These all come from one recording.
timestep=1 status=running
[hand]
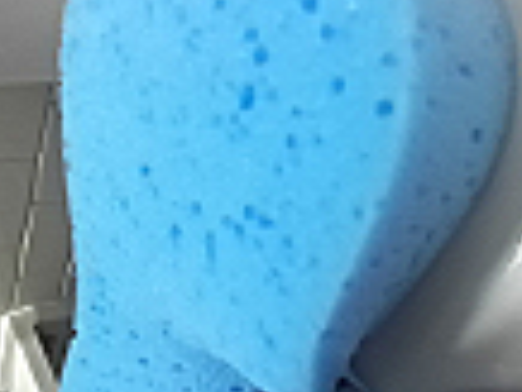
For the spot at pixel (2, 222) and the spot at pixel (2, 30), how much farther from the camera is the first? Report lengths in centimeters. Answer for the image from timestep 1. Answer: around 29.8 centimeters
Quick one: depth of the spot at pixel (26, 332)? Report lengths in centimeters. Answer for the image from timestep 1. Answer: around 67.2 centimeters
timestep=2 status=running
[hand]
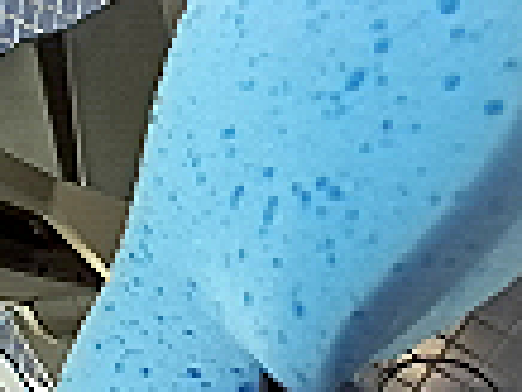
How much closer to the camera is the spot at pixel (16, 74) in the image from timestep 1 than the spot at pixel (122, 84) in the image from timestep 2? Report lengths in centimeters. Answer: 18.8 centimeters
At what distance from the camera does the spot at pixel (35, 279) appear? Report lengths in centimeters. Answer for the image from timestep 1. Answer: around 66.7 centimeters
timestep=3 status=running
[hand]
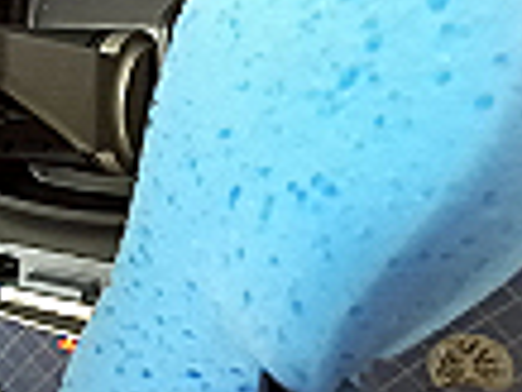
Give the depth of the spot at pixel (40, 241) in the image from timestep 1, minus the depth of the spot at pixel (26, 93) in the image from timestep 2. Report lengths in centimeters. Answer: 12.4 centimeters
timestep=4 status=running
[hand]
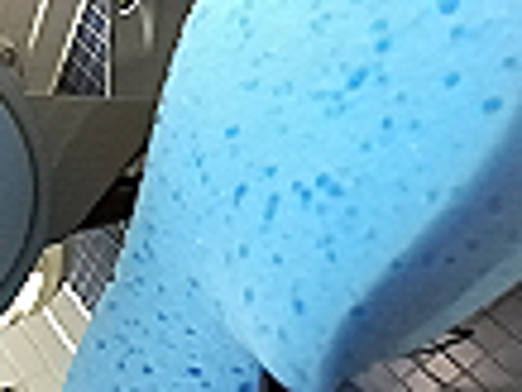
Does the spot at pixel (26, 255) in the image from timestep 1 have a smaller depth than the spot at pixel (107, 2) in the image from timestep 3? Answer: no
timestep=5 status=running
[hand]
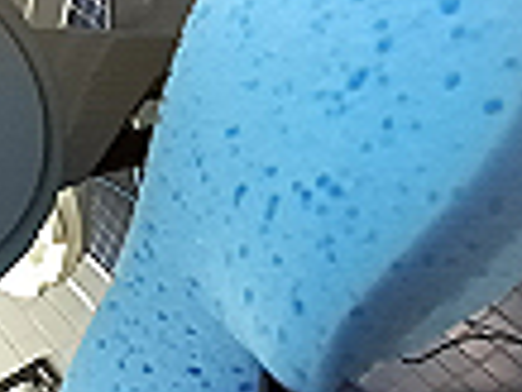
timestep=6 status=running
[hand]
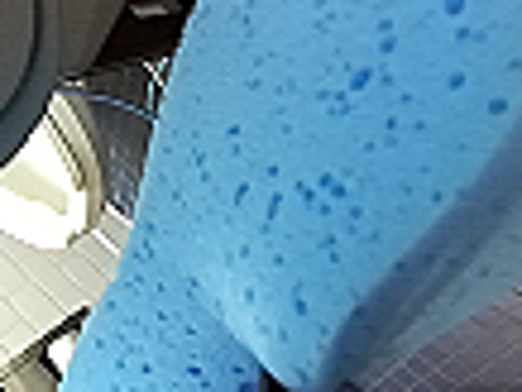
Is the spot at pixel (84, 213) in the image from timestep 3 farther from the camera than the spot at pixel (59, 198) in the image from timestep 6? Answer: no
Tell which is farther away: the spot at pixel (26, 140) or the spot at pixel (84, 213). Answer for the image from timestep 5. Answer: the spot at pixel (84, 213)
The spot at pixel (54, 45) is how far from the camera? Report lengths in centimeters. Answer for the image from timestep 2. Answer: around 51.4 centimeters
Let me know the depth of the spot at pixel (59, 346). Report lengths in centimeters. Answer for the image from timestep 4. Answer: around 108.8 centimeters
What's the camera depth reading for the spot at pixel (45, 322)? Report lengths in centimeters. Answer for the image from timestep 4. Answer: around 110.8 centimeters
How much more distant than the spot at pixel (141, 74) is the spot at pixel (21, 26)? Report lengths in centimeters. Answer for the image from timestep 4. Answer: around 44.2 centimeters
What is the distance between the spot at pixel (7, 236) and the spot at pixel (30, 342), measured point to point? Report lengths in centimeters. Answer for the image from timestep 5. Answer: around 107.2 centimeters
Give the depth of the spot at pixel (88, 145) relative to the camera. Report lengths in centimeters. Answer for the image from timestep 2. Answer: around 49.6 centimeters
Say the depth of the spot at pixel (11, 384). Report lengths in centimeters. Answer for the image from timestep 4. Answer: around 96.8 centimeters
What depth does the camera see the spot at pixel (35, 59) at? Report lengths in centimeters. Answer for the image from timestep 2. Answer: around 49.1 centimeters
